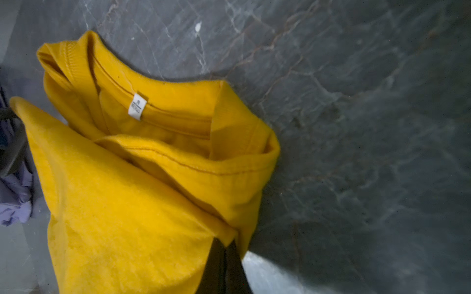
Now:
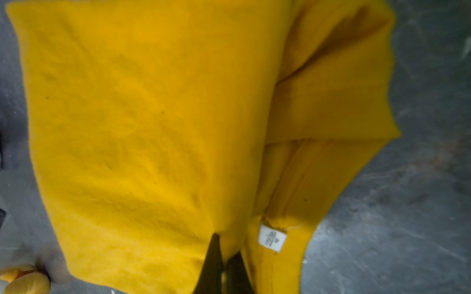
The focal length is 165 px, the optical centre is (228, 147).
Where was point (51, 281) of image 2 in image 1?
out of view
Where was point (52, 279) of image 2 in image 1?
out of view
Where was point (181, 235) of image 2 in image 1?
out of view
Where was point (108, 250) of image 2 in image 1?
out of view
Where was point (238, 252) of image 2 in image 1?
on the gripper
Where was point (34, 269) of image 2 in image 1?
out of view
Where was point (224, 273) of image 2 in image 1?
on the gripper
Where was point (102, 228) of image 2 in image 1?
out of view
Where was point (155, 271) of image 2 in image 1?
out of view
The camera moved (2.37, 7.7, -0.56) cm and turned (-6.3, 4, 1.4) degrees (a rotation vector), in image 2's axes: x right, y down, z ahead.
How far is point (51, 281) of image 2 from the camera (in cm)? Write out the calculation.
Match in image 1: out of view, so can't triangulate
Estimated depth ≈ 44.9 cm
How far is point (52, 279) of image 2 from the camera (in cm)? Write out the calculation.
Match in image 1: out of view, so can't triangulate
Estimated depth ≈ 44.0 cm
